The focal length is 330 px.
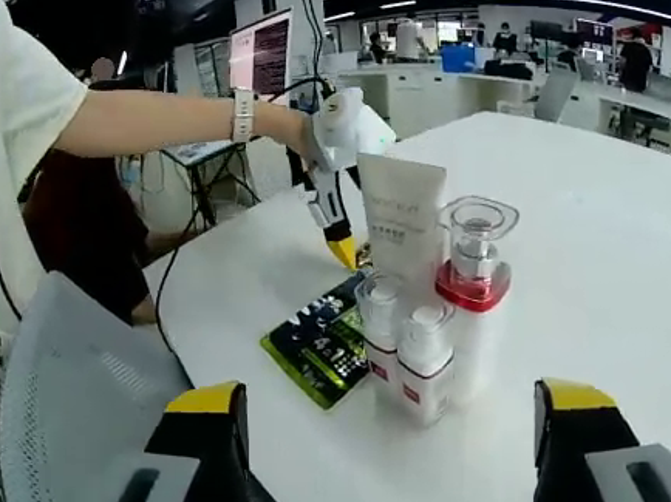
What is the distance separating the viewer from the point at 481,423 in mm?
210

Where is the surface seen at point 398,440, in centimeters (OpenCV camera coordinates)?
(4.2, 14.6, 21.7)

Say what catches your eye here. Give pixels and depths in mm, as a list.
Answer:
- red collar (472,288): 163 mm
- tall white tube (402,223): 185 mm

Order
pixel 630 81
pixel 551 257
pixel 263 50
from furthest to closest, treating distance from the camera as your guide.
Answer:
pixel 630 81
pixel 263 50
pixel 551 257

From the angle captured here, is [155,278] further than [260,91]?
No

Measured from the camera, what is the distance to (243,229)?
546mm

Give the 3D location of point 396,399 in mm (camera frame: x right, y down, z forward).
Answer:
(42, 112, 225)

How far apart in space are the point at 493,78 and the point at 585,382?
97.64 inches

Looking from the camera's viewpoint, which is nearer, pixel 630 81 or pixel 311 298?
pixel 311 298

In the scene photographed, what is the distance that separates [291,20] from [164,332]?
0.605 m

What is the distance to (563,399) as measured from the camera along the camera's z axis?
7.7cm

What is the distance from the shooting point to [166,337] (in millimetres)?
368

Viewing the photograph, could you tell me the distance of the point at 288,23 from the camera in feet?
1.809

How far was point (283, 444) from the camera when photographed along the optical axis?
0.232m

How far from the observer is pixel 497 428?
202 millimetres

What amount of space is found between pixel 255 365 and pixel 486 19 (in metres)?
5.861

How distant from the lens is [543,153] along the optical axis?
25.07 inches

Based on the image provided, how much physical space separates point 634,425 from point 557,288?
0.608 feet
